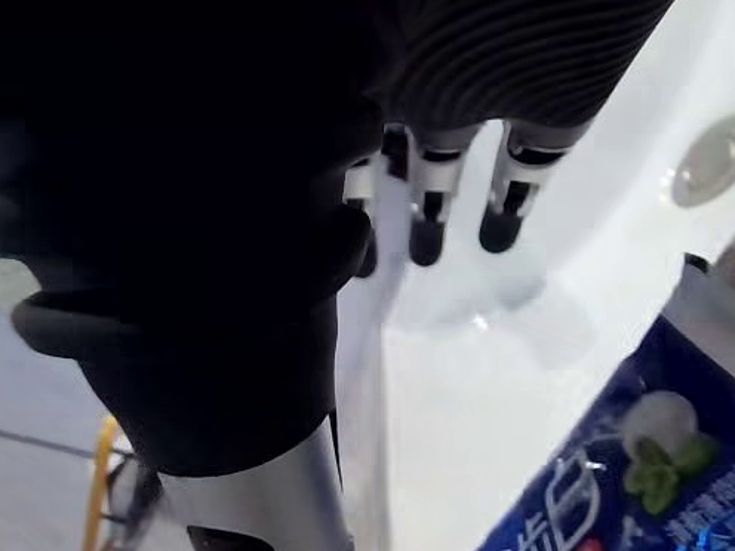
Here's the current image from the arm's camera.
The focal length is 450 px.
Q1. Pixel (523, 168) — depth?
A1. 13.6cm

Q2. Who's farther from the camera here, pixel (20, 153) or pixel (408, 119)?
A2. pixel (408, 119)

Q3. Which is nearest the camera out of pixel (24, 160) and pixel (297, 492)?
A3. pixel (24, 160)

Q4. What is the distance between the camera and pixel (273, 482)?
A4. 8.0cm

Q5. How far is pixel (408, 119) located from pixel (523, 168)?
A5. 5.3cm

